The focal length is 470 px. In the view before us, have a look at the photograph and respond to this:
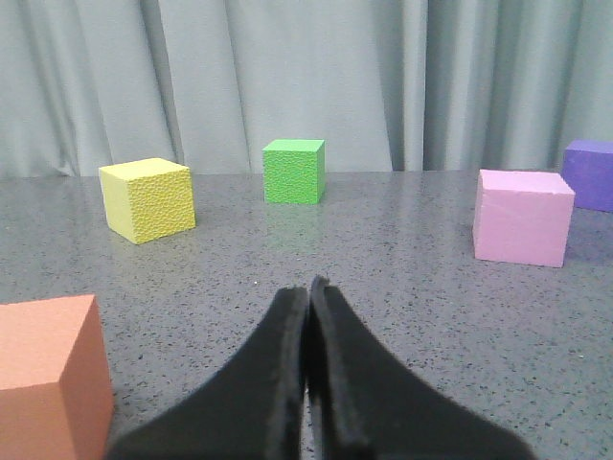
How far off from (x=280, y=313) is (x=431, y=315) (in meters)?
0.22

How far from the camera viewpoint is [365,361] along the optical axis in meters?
0.08

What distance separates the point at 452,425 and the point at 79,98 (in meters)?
0.66

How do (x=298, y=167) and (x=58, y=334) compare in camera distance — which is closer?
(x=58, y=334)

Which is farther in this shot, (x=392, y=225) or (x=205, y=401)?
(x=392, y=225)

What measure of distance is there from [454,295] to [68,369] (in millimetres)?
243

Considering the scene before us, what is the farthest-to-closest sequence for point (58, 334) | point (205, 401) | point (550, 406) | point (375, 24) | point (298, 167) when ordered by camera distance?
point (375, 24)
point (298, 167)
point (550, 406)
point (58, 334)
point (205, 401)

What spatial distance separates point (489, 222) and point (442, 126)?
12.74 inches

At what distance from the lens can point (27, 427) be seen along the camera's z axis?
15.9 centimetres

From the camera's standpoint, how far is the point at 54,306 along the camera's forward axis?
0.20m

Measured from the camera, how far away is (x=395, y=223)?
0.46m

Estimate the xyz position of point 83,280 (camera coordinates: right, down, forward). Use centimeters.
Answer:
(-16.8, 5.4, 35.6)

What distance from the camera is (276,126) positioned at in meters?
0.64

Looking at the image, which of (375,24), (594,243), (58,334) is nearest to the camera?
(58,334)

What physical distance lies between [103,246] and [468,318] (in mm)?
307

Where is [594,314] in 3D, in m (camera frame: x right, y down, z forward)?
(0.182, 0.067, 0.300)

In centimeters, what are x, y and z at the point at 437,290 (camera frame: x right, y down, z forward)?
(9.1, 5.8, 33.1)

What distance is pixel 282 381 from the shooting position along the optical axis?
0.242 ft

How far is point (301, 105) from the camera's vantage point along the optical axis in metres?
0.63

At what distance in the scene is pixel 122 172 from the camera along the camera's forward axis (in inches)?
16.65

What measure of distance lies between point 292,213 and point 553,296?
25.3 centimetres

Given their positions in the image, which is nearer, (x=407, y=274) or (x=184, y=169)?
(x=407, y=274)

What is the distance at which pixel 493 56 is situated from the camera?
2.085 ft
